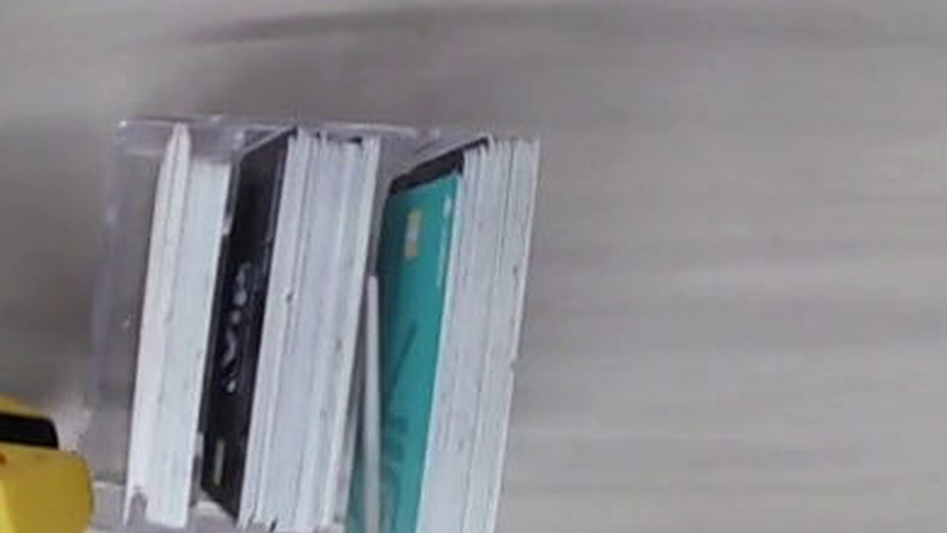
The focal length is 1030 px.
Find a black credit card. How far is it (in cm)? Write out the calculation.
Pixel: (260, 175)
Edges: (214, 500), (262, 145)
Apparent span = √((262 - 214)² + (500 - 145)²) = 358 px
Real span ≈ 7.9 cm
Distance = focal length · real span / apparent span = 1030 · 7.9 / 358 = 22.7 cm
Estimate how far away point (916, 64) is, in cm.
27.1
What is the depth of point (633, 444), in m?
0.273
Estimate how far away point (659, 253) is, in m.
0.276
